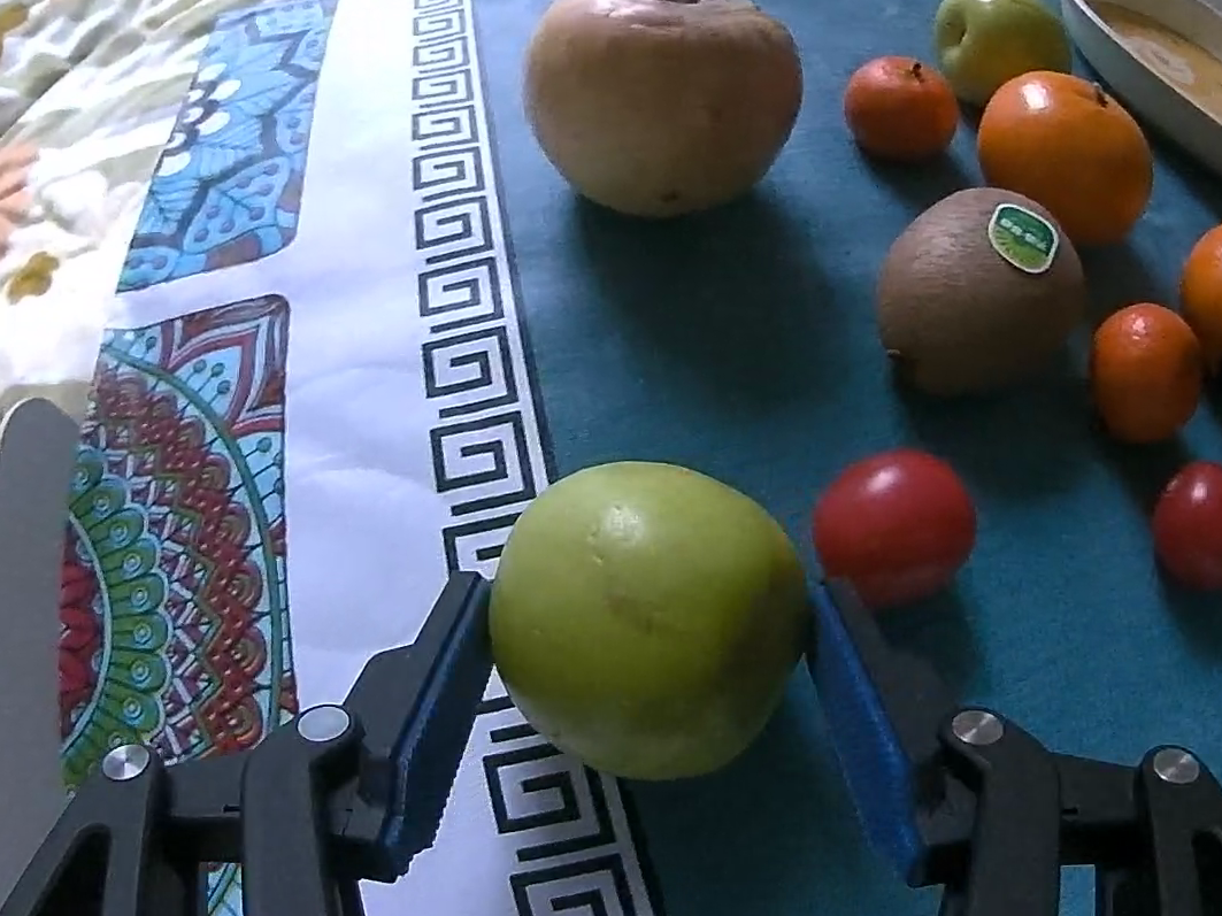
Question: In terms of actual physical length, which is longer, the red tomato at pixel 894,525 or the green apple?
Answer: the green apple

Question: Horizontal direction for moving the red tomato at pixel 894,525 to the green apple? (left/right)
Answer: left

